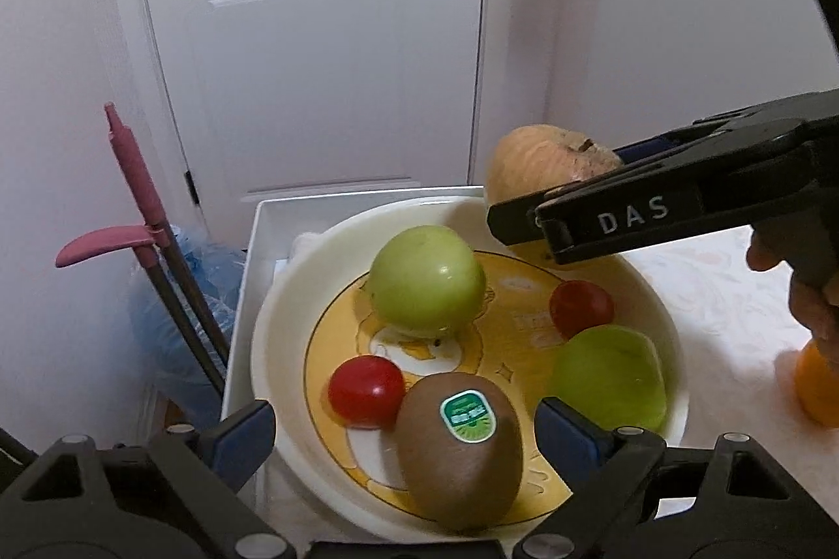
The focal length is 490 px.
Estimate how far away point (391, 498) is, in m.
0.187
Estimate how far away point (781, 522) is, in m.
0.053
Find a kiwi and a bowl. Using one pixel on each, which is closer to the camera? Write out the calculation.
Kiwi: at (460, 460), depth ≈ 16.5 cm
Bowl: at (282, 341), depth ≈ 22.1 cm
Comparison: 16.5 < 22.1
Closer to the camera: kiwi
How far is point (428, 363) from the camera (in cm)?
23.7
